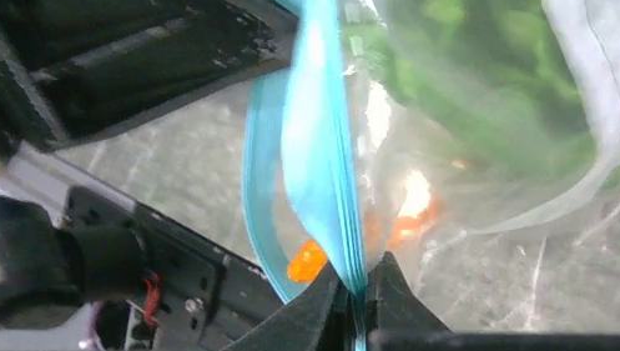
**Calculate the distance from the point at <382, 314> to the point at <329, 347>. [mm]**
16 millimetres

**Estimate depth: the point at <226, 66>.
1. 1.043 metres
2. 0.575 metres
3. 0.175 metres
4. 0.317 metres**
3

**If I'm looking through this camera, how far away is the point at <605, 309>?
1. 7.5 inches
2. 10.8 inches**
2

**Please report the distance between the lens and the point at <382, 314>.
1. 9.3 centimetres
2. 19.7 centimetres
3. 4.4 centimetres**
1

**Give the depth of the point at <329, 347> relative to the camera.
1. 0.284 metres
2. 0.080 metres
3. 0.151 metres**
2

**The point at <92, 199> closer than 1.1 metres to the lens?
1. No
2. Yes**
2

